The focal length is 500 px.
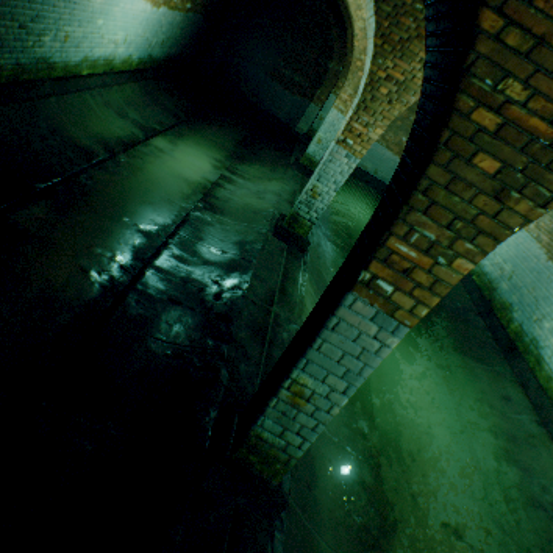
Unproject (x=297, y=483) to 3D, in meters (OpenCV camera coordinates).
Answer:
(0.17, 1.67, 4.36)

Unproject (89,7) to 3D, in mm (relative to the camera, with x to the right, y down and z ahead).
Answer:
(-3069, -4439, 7661)

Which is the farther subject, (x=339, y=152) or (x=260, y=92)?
(x=260, y=92)

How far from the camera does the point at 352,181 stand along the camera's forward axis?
58.7 ft

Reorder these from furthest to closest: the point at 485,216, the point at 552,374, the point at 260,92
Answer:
the point at 260,92, the point at 552,374, the point at 485,216

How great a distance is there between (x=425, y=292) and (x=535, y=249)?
28.9ft

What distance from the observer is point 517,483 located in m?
6.83

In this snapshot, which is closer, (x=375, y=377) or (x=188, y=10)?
(x=375, y=377)

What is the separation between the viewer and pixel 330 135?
12.4 meters

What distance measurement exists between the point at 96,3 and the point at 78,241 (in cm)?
449

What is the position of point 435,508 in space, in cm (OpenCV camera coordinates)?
(171, 246, 579)

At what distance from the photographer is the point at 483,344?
9.93 meters

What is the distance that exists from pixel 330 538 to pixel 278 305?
2.75 metres

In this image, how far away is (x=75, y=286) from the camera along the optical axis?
539 centimetres

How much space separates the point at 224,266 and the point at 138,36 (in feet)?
21.6

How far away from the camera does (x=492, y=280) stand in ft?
37.8

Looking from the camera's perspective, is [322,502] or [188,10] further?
[188,10]

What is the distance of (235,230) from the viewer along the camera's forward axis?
8.22 m

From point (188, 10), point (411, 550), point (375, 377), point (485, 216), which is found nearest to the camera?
point (485, 216)

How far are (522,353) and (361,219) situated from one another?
238 inches

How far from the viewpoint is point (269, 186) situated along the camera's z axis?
35.6ft

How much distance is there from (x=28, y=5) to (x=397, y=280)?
6.28 meters

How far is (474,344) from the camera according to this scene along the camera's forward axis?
32.5ft
